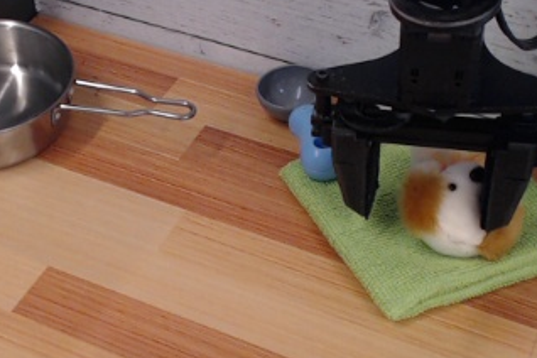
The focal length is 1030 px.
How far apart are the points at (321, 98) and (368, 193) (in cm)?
5.4
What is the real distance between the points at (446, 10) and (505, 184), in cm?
8.5
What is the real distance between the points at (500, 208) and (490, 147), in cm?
2.8
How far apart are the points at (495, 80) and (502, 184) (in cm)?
4.2
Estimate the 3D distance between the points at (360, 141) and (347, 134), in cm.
0.6
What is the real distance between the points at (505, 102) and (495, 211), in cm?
5.3
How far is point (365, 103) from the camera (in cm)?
43.0
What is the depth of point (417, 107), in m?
0.399
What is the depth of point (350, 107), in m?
0.419
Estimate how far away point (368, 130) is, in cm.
42.2
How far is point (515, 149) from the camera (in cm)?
39.9
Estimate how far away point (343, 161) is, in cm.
42.8
